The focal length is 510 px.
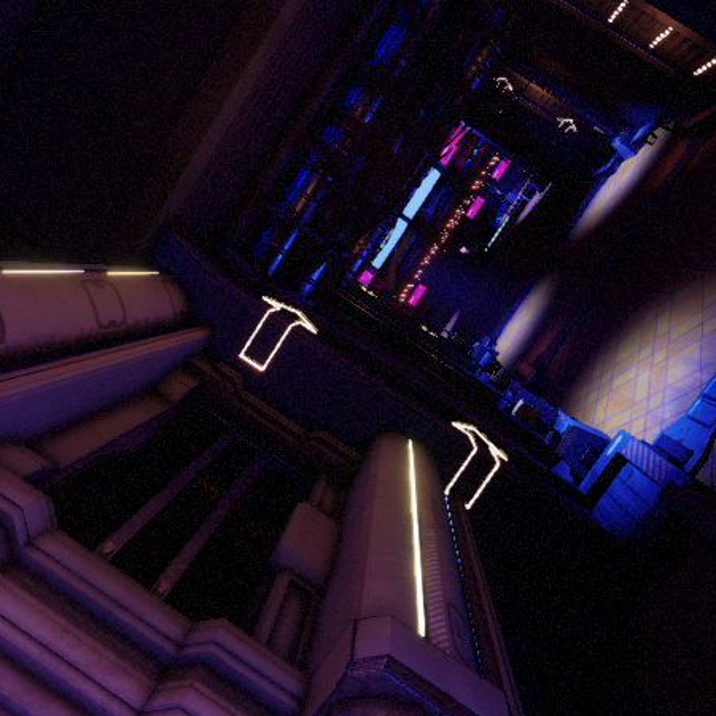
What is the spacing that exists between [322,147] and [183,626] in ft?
30.4

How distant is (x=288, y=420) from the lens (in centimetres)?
794

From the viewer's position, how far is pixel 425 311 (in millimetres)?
57754

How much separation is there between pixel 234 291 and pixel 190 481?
3.18 metres

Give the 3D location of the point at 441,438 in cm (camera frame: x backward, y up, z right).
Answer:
(-802, -119, 129)

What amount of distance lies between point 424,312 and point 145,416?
2086 inches

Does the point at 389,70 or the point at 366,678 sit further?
the point at 389,70

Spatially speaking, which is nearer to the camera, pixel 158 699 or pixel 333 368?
pixel 158 699

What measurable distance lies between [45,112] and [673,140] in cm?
2028

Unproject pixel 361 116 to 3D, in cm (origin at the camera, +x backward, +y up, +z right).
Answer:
(-1078, 537, 9)

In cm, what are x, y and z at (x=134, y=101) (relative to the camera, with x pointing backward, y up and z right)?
(-736, 391, -338)

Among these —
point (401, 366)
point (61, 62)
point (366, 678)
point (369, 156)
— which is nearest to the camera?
point (366, 678)

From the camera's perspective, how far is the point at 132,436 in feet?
19.0

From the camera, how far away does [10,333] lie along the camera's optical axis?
4.38 metres

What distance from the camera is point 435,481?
6904mm

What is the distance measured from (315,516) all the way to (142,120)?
6.20m

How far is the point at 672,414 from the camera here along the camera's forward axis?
9775 millimetres

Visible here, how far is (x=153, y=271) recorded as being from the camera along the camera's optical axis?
7.76 m

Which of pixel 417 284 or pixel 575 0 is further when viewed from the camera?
pixel 417 284

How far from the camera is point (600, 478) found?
396 inches

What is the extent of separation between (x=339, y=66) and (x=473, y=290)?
1359 inches

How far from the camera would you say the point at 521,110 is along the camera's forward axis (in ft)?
93.4

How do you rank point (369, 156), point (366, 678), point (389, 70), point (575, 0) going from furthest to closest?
1. point (575, 0)
2. point (369, 156)
3. point (389, 70)
4. point (366, 678)
